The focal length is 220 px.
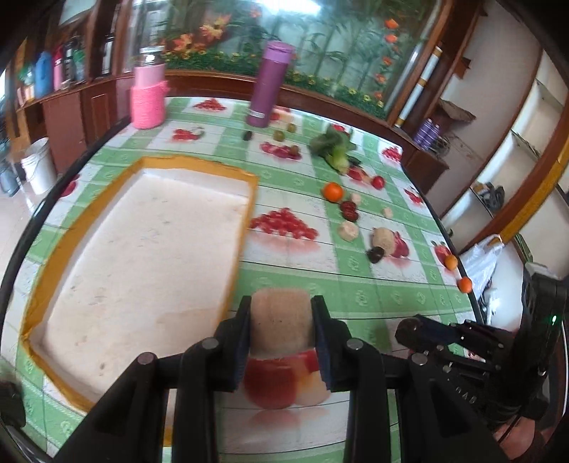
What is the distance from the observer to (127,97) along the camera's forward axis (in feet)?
2.78

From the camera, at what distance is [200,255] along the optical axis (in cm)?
22.7

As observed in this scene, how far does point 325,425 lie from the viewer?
0.15 m

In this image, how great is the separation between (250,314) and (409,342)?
15.4 centimetres

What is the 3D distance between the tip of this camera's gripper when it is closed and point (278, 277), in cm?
11.2

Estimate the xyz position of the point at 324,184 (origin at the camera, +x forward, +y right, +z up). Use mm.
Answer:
(387, 80, 112)

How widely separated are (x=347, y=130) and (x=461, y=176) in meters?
1.30

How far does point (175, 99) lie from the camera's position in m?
0.47

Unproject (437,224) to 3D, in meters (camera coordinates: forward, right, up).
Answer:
(0.460, 0.408, 0.054)

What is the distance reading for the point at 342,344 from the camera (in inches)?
3.05

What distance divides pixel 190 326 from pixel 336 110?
134.4 cm

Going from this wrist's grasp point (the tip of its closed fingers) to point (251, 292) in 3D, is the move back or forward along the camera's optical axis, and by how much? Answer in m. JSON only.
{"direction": "forward", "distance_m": 0.091}

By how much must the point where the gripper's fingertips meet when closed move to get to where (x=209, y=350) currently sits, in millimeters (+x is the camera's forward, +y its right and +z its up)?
(-59, -26, -4)

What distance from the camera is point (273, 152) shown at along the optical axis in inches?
16.06

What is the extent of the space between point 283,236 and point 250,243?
4.6 cm

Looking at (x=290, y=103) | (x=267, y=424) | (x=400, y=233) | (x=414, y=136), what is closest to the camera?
(x=267, y=424)

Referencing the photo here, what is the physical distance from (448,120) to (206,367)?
1908 mm

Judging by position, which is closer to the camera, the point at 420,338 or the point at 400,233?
the point at 420,338

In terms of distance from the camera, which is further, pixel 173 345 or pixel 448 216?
pixel 448 216

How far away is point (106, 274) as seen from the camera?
0.575 feet

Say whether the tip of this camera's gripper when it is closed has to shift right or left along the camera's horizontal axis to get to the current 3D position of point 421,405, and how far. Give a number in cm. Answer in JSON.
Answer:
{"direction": "right", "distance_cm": 4.3}

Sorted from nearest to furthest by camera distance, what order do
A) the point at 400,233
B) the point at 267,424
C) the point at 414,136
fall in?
the point at 267,424, the point at 400,233, the point at 414,136

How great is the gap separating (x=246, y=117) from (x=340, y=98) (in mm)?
989

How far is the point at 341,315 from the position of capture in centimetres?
23.5

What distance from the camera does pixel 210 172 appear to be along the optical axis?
0.27 meters

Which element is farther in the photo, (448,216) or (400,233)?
(448,216)

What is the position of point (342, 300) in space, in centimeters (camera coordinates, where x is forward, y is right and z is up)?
(24.8, 7.4, -6.5)
